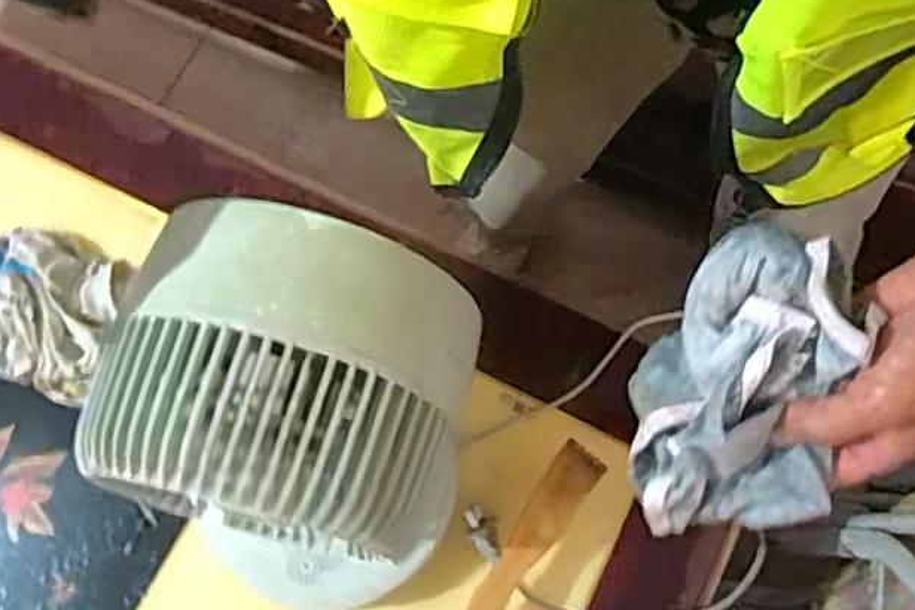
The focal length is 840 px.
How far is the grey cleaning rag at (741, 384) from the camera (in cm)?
40.7
